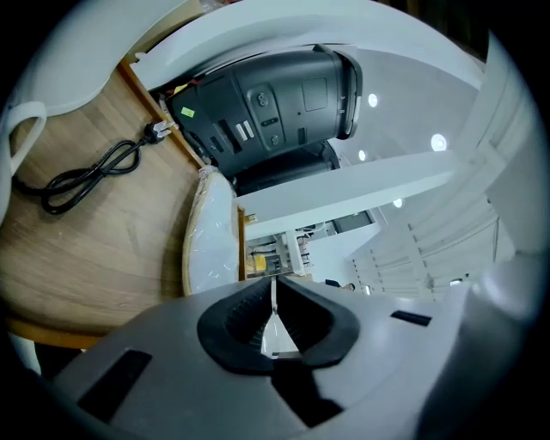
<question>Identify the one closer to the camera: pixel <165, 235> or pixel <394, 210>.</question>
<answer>pixel <165, 235></answer>
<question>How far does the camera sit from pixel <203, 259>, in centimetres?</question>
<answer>about 16.3 cm</answer>
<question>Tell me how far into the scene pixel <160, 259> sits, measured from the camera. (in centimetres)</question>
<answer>about 12.9 cm</answer>
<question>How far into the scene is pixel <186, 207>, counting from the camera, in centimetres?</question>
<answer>about 19.6 cm</answer>
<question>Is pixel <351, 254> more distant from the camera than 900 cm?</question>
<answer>no</answer>
